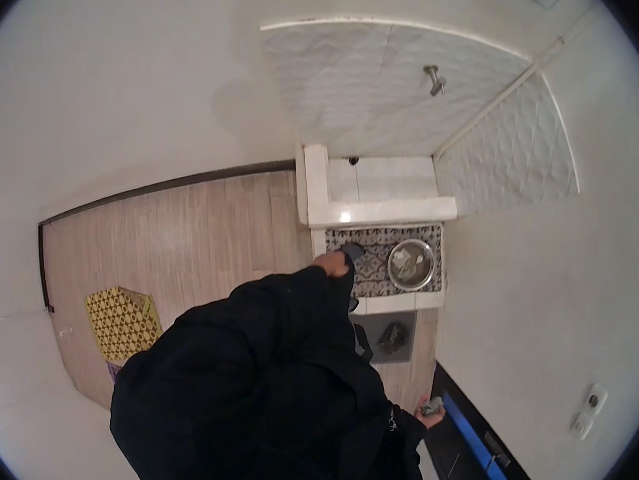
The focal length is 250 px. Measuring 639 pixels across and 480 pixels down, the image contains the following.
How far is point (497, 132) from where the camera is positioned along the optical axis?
680 mm

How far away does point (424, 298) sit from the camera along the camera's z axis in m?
1.357

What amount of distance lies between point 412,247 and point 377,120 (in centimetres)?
71.5

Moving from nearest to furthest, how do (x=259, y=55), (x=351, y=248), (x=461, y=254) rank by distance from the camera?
(x=259, y=55) < (x=461, y=254) < (x=351, y=248)

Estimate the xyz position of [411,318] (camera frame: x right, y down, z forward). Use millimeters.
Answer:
(570, 482, 1386)

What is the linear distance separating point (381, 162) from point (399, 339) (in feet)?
3.564

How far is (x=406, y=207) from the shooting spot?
3.979ft

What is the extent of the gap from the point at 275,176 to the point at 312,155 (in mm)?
427

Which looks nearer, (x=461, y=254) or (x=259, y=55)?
(x=259, y=55)

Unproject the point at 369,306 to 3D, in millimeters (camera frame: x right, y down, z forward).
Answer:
(285, 377, 1345)

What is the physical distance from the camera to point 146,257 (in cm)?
146.2

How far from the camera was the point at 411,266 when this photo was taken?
1.311 metres

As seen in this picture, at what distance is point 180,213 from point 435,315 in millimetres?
1798

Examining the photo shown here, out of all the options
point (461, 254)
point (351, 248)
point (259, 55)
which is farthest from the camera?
point (351, 248)

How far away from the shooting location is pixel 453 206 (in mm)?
1133

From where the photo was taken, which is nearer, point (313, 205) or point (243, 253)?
point (313, 205)

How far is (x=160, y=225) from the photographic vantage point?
1455mm

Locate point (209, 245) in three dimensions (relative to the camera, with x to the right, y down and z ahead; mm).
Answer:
(-706, 34, 1467)

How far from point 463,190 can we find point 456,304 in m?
0.584

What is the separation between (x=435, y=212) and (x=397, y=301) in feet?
1.778

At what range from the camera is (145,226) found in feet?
4.798

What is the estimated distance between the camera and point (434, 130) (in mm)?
940

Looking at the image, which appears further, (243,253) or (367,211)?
(243,253)
